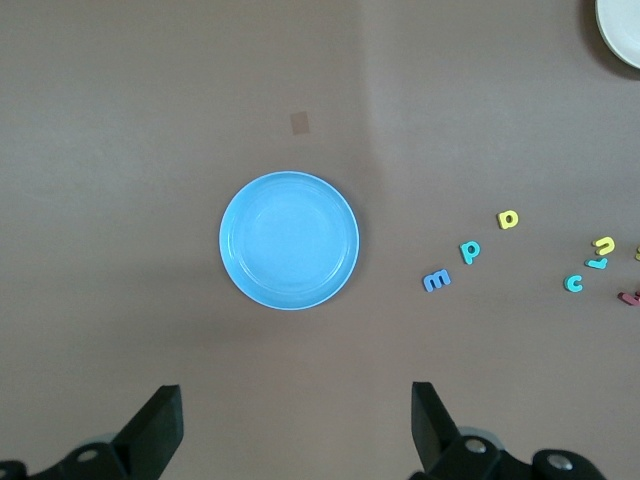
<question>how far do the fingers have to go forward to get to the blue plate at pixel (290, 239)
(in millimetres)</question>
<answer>For the fingertips to be even with the blue plate at pixel (290, 239), the arm must advance 403 millimetres.</answer>
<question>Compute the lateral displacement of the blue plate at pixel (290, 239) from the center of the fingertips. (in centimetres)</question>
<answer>The side-to-side move that centers the gripper on the blue plate at pixel (290, 239) is 3.8 centimetres to the left.</answer>
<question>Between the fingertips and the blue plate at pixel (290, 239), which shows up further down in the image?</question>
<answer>In the image, the fingertips appear further down.</answer>
